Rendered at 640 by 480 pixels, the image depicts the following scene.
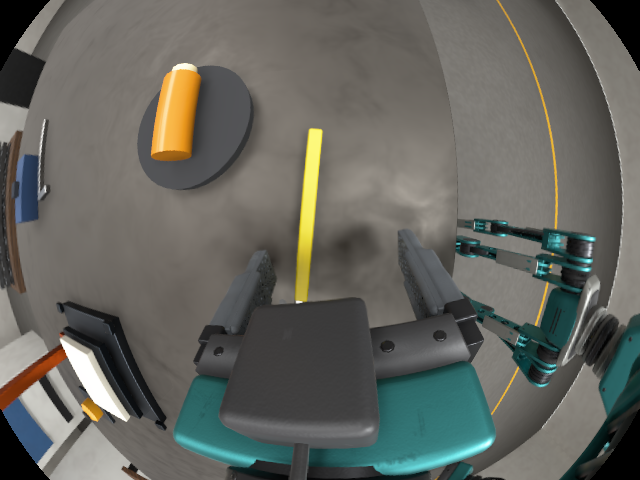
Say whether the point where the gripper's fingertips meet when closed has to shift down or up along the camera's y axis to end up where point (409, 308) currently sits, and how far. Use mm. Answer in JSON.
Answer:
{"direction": "down", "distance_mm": 55}

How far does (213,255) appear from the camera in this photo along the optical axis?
0.175 meters

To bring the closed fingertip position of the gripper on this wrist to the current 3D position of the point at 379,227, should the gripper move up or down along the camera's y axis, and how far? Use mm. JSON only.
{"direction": "up", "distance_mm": 23}

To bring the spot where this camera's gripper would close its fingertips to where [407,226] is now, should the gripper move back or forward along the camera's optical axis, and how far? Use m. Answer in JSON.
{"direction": "forward", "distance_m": 0.023}

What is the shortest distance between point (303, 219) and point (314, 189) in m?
0.024

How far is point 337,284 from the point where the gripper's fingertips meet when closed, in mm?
38

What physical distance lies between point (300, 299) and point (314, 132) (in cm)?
13.4

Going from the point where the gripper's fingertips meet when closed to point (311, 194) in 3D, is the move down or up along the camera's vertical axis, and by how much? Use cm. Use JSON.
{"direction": "up", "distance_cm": 4.6}

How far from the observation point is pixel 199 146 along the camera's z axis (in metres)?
0.148

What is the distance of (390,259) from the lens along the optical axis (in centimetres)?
18.4

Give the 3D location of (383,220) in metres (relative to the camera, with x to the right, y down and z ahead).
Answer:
(0.054, -0.016, 0.178)

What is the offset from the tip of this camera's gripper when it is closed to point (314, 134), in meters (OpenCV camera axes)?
(-0.014, -0.093, -0.003)

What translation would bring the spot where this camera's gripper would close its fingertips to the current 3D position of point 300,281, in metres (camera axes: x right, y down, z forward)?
(-0.025, 0.021, 0.014)

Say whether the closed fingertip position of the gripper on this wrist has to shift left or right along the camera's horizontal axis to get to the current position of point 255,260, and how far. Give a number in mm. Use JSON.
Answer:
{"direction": "left", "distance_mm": 54}

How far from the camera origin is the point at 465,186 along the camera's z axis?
103.4cm

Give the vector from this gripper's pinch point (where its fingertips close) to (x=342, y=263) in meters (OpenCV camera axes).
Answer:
(0.009, 0.008, 0.024)

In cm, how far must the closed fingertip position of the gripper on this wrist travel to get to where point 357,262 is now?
3.4

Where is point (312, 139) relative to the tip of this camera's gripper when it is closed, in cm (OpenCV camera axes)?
(-1.6, -8.9, -0.2)

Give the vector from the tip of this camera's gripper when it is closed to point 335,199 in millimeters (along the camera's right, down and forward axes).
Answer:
(3, -45, 16)
